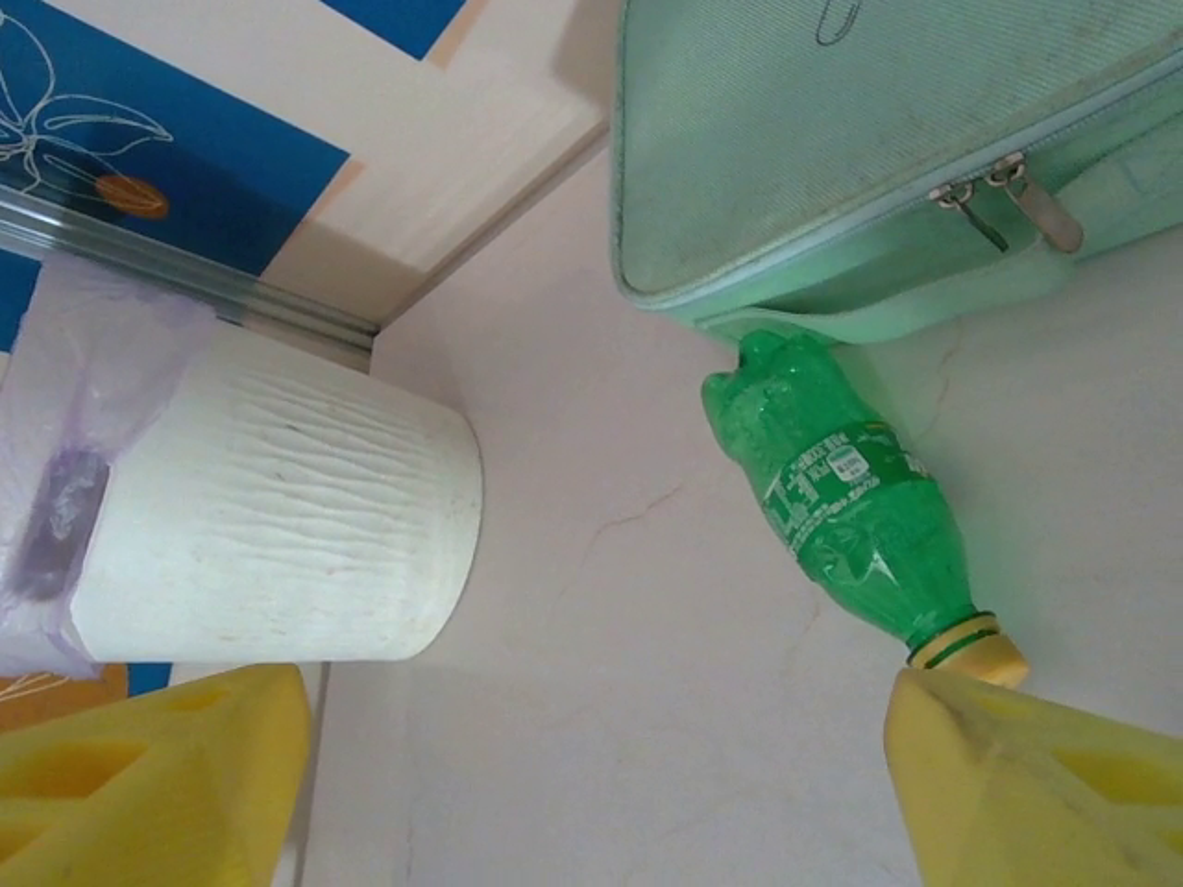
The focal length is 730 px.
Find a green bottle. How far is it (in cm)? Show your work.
Pixel: (841, 501)
Opposite edges: (804, 572), (927, 473)
Apparent size = sqrt((927 - 804)^2 + (572 - 473)^2) = 158 px
Physical size: about 5.5 cm
Distance from the camera = focal length * physical size / apparent size = 730 * 5.5 / 158 = 25.4 cm
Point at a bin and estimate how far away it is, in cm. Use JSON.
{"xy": [280, 536], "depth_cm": 45.0}
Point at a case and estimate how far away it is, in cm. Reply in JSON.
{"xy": [869, 150], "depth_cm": 24.3}
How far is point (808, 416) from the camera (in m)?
0.278
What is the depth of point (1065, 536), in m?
0.249
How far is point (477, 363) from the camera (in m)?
0.623
